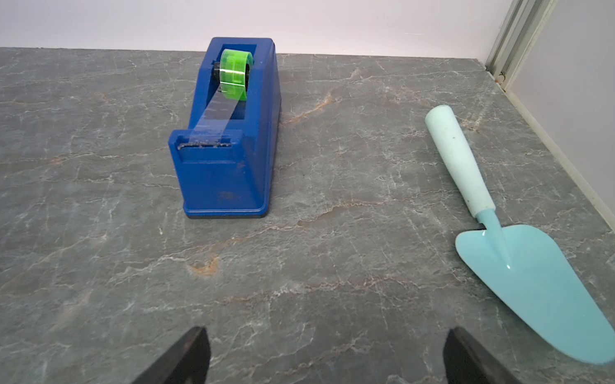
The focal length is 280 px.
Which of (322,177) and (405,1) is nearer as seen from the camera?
(322,177)

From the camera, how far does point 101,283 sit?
0.186m

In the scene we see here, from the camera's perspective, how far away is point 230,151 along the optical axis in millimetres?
176

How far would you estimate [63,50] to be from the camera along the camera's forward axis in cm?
40.9

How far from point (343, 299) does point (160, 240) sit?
0.442 ft

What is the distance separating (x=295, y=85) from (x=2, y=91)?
0.339 meters

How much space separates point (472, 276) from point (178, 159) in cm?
20.5

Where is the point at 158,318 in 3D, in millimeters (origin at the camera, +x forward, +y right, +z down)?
(171, -88, 70)

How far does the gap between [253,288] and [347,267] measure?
0.062 metres

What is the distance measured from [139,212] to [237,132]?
0.110 metres

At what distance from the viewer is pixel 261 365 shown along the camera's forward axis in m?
0.153

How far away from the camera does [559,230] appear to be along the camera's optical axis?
8.00 inches

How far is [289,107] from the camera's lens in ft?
1.014

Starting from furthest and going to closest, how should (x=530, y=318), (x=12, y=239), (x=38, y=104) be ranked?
(x=38, y=104)
(x=12, y=239)
(x=530, y=318)

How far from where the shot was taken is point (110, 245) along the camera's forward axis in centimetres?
20.4

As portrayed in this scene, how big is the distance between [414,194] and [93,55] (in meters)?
0.457

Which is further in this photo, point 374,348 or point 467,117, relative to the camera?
point 467,117

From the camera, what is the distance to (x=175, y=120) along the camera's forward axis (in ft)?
0.973

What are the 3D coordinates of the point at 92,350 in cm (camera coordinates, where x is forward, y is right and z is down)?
(16.2, -11.9, 8.2)

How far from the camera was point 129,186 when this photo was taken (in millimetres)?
239

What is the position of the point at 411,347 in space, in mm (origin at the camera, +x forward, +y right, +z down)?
(156, 60, 83)

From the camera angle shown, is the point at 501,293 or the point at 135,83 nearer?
the point at 501,293

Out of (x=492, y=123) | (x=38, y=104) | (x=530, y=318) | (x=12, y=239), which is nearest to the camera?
(x=530, y=318)
